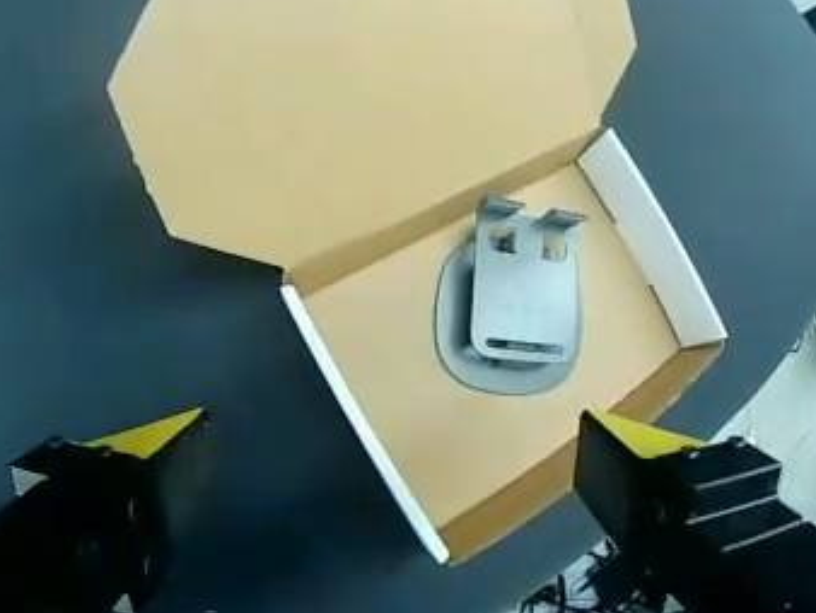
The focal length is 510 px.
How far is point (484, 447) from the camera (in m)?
0.25
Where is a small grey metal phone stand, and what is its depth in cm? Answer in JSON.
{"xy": [508, 288], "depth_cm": 25.4}
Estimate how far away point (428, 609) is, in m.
0.21
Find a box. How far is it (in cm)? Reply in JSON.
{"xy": [385, 39], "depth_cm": 20.6}
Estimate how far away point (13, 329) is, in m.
0.22
